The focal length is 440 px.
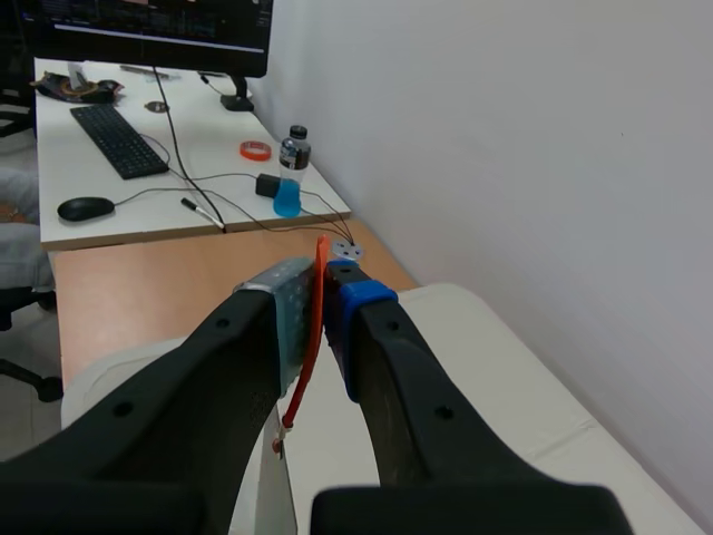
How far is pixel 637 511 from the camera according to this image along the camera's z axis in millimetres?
460

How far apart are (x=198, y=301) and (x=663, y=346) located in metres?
0.75

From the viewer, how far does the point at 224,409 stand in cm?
8.2

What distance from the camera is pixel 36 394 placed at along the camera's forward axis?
130.0 centimetres

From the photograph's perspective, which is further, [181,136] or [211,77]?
[211,77]

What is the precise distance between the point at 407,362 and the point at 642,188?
2.024 feet

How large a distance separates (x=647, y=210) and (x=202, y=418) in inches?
25.20

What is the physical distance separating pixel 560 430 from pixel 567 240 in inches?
11.46

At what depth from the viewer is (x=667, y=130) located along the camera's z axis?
53.0cm

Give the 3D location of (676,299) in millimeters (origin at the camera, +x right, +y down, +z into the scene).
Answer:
(403, 44, 553)

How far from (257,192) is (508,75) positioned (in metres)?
0.66

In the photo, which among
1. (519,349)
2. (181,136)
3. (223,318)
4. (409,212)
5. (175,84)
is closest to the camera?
(223,318)

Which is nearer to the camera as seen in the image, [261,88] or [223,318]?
[223,318]

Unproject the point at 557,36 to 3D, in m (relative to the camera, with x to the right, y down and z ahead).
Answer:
(0.282, -0.332, 0.624)

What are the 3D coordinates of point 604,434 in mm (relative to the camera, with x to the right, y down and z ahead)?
(295, 207, 527)

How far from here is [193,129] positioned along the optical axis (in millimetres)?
1302

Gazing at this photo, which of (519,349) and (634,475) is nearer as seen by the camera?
(634,475)

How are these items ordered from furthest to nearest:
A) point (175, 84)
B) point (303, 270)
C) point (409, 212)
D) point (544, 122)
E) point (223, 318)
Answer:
point (175, 84)
point (409, 212)
point (544, 122)
point (303, 270)
point (223, 318)

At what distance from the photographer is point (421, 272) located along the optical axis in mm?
978

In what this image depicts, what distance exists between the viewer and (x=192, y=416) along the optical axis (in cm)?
7.2

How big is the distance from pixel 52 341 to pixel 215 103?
970 millimetres

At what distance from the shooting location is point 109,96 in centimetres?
129.7

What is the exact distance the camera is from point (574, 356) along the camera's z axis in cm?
69.3
